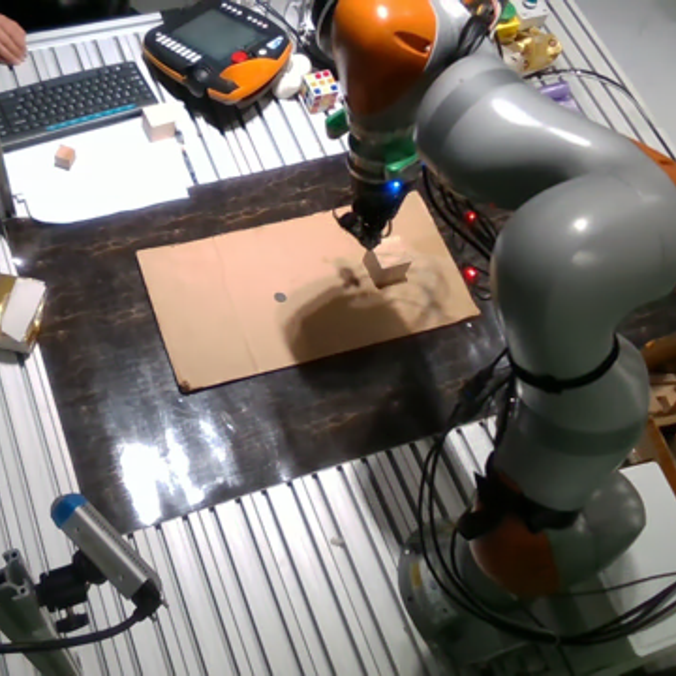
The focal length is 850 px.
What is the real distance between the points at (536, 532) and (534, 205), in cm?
36.6
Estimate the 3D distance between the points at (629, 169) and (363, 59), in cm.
35.1
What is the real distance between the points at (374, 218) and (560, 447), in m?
0.505
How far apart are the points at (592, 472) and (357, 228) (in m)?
0.523
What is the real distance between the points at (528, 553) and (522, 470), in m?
0.095
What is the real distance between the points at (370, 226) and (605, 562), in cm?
58.0
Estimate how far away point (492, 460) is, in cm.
97.3
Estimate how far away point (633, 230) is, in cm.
74.3
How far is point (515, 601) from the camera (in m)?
0.982
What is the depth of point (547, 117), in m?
0.850
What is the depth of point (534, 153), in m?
0.849
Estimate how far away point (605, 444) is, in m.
0.869
